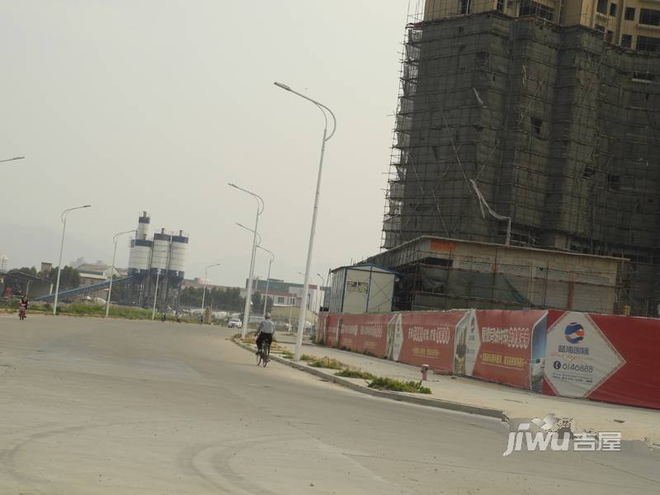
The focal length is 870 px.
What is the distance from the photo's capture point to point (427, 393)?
65.0ft

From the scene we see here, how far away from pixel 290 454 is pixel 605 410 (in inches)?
485

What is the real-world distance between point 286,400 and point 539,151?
5737 cm

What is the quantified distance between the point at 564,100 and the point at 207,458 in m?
66.5

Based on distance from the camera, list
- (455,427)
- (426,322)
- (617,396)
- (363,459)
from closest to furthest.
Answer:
(363,459)
(455,427)
(617,396)
(426,322)

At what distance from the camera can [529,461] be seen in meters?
10.7

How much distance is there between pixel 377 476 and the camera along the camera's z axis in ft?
27.4

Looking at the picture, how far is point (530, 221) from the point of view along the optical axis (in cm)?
6888

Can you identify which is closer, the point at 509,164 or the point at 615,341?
the point at 615,341

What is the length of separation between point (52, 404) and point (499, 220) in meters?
59.5

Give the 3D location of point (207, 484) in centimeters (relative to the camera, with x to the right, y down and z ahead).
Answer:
(-100, 194, 707)

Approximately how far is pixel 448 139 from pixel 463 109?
2.67 metres

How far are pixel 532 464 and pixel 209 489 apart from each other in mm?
5000

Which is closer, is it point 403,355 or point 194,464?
point 194,464

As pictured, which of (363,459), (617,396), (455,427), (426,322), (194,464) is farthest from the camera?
(426,322)

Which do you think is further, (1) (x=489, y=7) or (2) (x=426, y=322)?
(1) (x=489, y=7)

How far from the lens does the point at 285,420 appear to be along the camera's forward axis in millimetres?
12633

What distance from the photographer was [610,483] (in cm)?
946

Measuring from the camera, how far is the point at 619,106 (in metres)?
72.6

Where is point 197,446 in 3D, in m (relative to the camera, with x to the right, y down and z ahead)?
(-1.40, 2.10, 9.14)

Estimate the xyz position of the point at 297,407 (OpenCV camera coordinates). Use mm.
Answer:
(-563, 2760, 14969)

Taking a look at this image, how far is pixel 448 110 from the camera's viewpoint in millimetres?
69250

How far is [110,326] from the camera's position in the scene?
54.5 metres
